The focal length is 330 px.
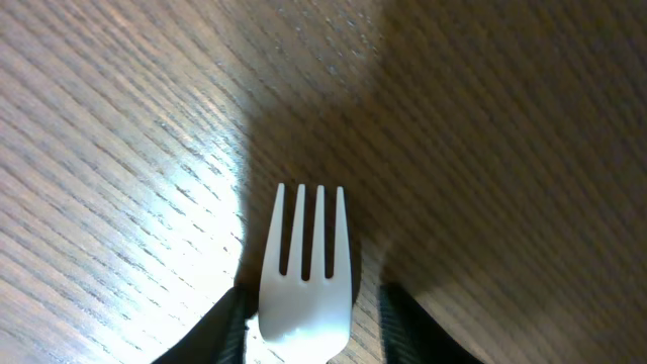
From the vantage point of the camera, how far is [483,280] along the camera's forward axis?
0.320 feet

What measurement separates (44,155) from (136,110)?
2.9cm

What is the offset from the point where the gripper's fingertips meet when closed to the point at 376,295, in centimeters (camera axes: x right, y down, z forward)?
(1.6, 0.1, 0.4)

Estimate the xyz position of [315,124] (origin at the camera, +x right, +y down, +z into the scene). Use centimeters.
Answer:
(-0.3, -1.5, 8.4)

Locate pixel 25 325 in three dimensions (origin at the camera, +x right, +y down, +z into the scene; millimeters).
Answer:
(-96, 46, 104)

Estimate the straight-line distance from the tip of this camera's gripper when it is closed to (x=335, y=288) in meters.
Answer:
0.011

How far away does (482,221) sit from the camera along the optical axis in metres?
0.091

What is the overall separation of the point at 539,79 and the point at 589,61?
0.012 metres

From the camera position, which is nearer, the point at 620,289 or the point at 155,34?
the point at 155,34

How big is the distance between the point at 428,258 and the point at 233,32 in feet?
0.260

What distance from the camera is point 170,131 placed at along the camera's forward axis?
0.085 metres

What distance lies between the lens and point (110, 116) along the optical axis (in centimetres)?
8.4

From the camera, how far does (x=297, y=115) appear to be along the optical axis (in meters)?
0.083

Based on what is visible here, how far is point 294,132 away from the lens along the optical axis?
0.277 feet

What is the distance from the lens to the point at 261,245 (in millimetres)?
94

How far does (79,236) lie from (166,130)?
0.141 feet

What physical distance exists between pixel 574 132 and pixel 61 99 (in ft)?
0.433

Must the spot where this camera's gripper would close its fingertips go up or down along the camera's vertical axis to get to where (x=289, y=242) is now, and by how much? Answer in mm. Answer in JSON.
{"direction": "up", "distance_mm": 18}

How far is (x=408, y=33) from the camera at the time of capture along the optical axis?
7.7 cm

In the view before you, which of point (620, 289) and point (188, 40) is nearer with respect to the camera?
point (188, 40)

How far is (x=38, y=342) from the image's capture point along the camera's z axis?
10.6cm

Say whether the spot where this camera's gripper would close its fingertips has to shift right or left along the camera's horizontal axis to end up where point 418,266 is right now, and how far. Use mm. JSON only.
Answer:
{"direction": "right", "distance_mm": 28}

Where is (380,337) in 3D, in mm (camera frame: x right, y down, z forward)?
(17, 49, 104)

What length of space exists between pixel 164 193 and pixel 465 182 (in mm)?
82
